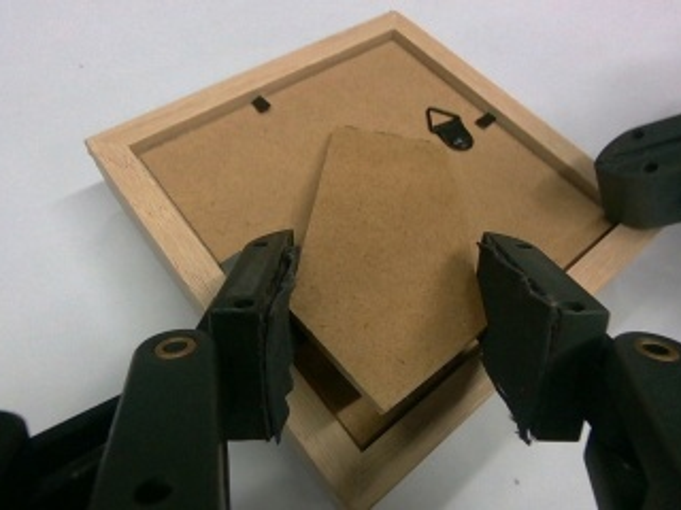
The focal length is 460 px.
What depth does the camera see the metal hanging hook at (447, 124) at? 14.6 cm
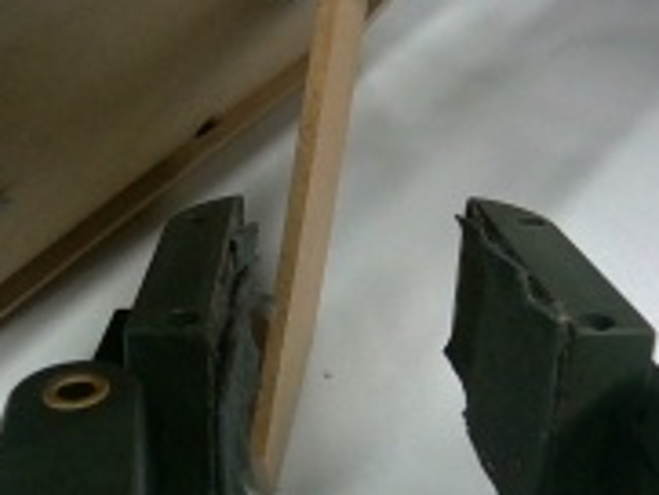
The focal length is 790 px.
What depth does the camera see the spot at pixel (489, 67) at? 19.8 cm
